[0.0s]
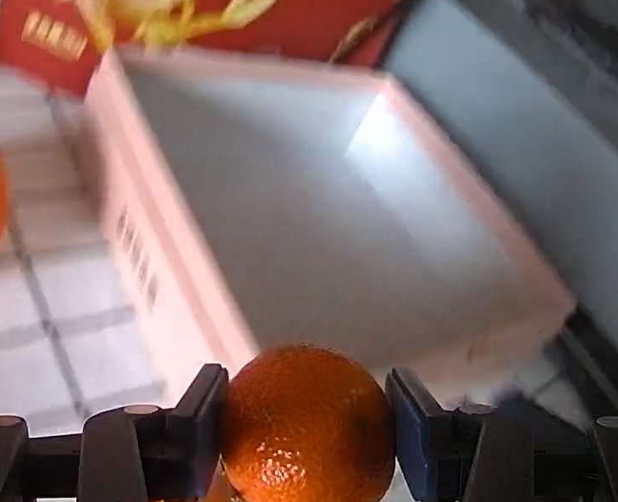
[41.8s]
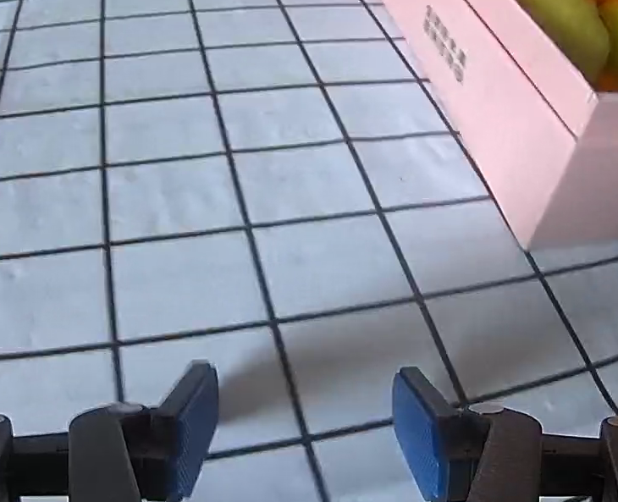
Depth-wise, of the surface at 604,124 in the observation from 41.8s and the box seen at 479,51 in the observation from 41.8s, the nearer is the surface at 604,124 in the observation from 41.8s.
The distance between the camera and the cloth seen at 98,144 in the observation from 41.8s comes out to 26.0 centimetres.
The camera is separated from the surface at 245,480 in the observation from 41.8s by 18.2 centimetres.
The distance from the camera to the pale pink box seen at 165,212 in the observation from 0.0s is 24.4 centimetres.
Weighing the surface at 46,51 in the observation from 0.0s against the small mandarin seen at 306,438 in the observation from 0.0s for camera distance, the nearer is the small mandarin seen at 306,438 in the observation from 0.0s.
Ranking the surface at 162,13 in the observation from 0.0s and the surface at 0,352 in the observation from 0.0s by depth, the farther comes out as the surface at 162,13 in the observation from 0.0s.
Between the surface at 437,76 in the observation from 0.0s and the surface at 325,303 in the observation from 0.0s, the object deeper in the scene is the surface at 437,76 in the observation from 0.0s.
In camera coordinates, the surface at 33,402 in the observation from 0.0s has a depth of 22.5 centimetres.
